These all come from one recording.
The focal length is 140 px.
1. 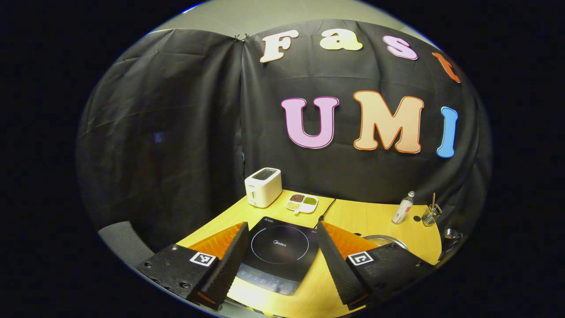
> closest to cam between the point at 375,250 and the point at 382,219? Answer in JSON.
{"result": "point at 375,250"}
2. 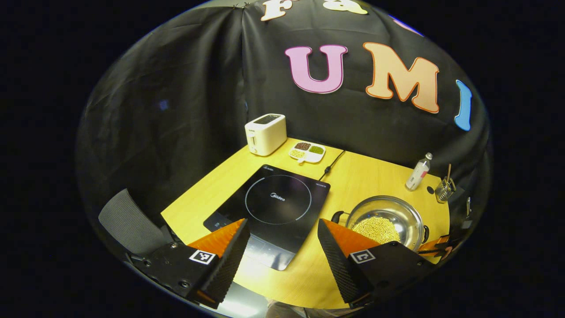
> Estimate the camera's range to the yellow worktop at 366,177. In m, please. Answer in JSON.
{"result_m": 0.483}
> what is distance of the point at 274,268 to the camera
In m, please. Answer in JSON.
{"result_m": 0.211}
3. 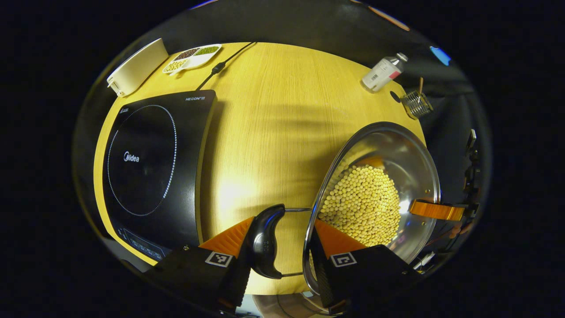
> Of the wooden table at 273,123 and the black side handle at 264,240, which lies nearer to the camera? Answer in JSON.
{"result": "black side handle"}
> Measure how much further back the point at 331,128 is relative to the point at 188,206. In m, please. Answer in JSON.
{"result_m": 0.078}
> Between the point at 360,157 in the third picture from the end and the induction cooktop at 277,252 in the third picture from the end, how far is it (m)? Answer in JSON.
{"result_m": 0.542}
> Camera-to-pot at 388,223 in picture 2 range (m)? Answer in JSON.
{"result_m": 0.282}
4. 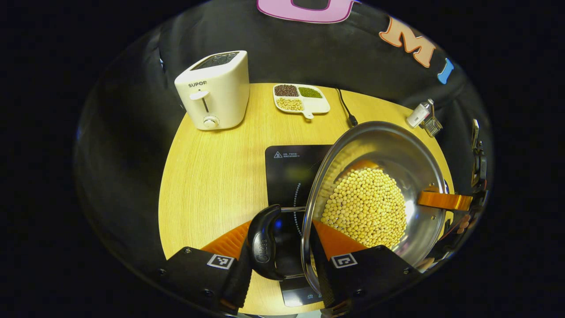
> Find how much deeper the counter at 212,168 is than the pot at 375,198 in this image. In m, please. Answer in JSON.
{"result_m": 0.074}
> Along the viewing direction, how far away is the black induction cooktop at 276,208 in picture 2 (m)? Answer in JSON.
{"result_m": 0.346}
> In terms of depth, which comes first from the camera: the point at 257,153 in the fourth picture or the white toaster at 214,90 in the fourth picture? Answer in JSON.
{"result": "white toaster at 214,90 in the fourth picture"}
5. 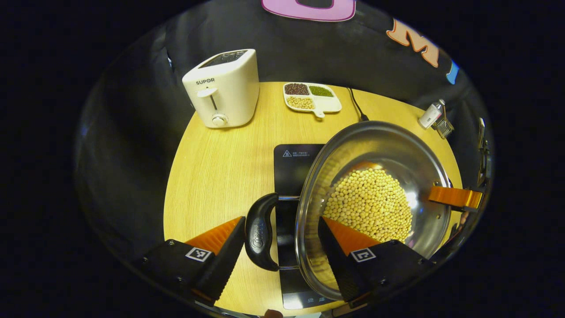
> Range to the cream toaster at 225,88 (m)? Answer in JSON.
{"result_m": 0.211}
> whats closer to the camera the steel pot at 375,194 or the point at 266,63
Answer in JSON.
{"result": "steel pot at 375,194"}
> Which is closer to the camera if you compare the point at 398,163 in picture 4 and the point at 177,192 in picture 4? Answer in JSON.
{"result": "point at 398,163 in picture 4"}
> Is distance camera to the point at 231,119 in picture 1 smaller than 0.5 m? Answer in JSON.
{"result": false}
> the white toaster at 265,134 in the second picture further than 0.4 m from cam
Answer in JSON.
{"result": true}
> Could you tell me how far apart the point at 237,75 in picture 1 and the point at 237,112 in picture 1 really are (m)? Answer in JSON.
{"result_m": 0.287}
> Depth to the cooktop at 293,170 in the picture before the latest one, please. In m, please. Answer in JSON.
{"result_m": 0.238}
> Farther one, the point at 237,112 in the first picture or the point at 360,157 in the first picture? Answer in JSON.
{"result": "point at 237,112 in the first picture"}
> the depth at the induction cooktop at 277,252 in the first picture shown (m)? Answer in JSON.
{"result_m": 0.339}
